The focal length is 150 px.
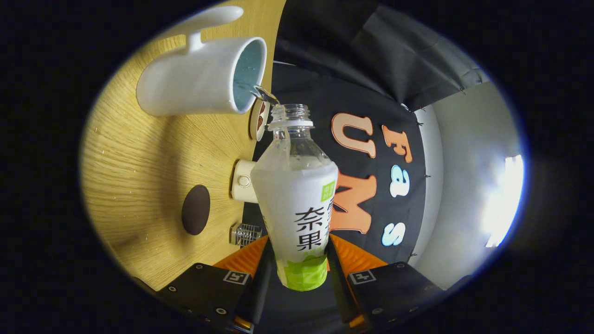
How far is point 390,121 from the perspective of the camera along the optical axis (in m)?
0.847

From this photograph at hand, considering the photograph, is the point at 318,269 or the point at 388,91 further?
the point at 388,91

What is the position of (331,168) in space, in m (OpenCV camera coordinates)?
(0.018, -0.003, 0.088)

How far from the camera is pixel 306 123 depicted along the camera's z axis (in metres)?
0.088

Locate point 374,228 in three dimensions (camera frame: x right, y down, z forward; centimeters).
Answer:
(39.5, 34.2, 69.2)

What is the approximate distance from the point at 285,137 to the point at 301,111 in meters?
0.022

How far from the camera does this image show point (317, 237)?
0.324 ft

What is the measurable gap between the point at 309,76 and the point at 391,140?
688 mm

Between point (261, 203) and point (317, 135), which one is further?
point (317, 135)

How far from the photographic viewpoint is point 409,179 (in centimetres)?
80.8

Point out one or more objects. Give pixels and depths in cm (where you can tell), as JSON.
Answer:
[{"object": "pale squat container", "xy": [243, 181], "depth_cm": 33.6}, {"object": "wooden table", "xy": [125, 163]}, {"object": "dark round coaster", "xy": [195, 209]}, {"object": "small round dish", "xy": [258, 119]}, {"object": "clear ribbed glass", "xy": [246, 233]}, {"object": "cup", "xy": [199, 79]}]

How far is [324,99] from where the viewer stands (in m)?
0.745

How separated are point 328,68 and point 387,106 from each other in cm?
52.1

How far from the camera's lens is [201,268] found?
6.1cm

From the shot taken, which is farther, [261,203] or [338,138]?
[338,138]

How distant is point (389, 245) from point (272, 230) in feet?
3.107

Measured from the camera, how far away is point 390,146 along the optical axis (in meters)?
0.804

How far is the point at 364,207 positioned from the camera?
69.3cm
